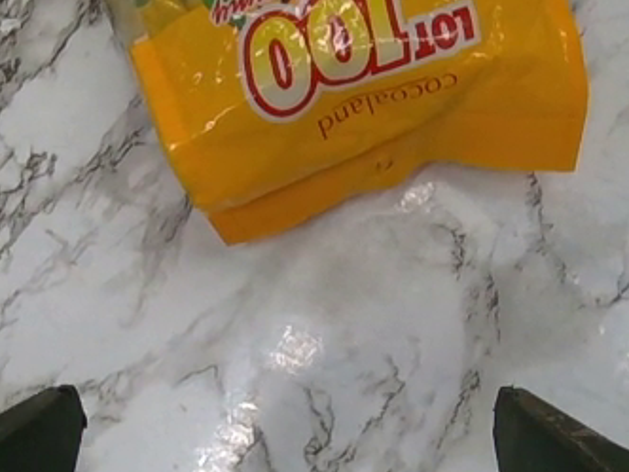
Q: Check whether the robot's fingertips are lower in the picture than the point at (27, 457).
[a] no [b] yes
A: a
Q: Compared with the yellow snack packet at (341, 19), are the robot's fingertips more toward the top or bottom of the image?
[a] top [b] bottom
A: b
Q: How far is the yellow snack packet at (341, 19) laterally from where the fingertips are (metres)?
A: right 0.014 metres
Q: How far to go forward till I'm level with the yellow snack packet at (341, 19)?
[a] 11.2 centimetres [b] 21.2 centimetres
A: a
